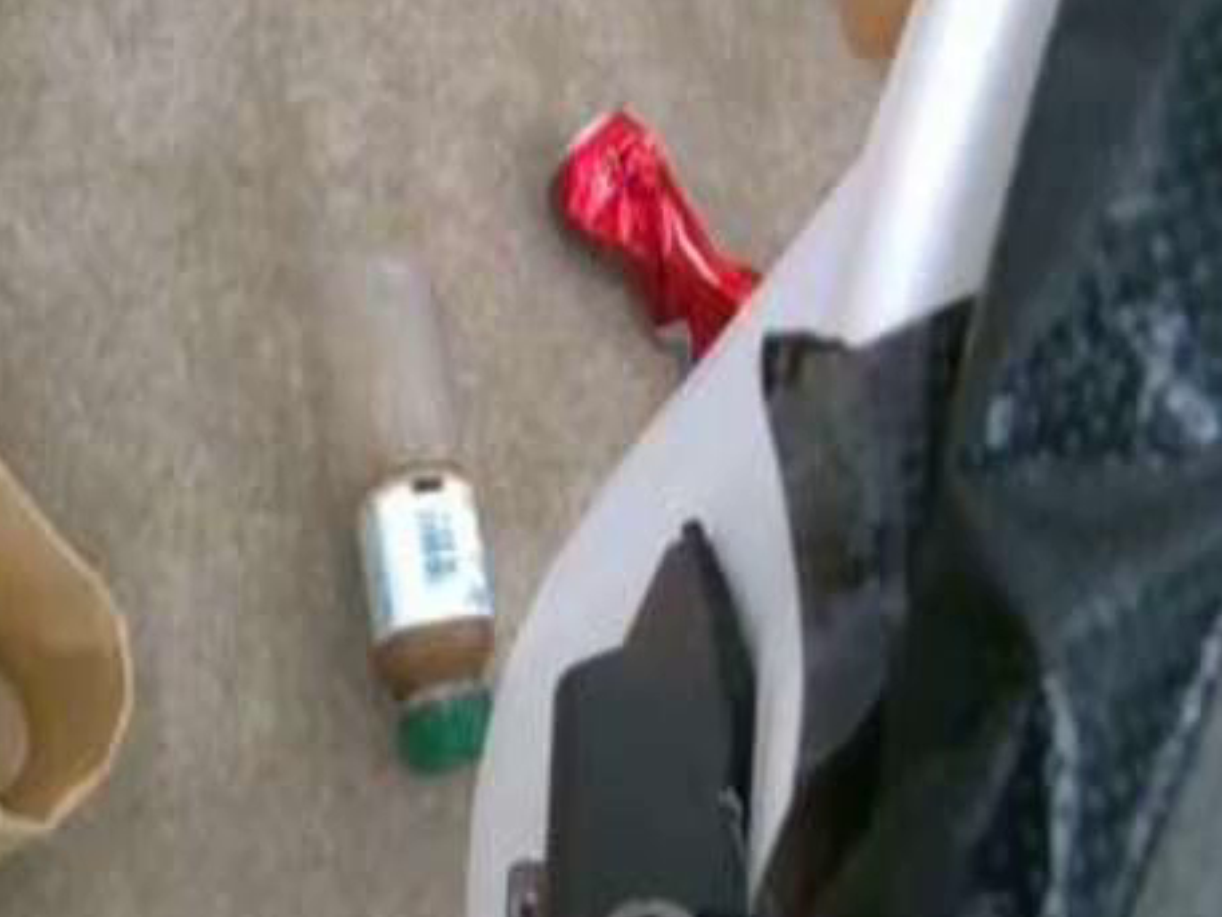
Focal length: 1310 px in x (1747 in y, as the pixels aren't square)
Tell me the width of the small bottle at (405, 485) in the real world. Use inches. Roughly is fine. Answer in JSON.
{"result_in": 2}
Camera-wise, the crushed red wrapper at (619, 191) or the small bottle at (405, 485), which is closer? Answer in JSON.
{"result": "small bottle"}
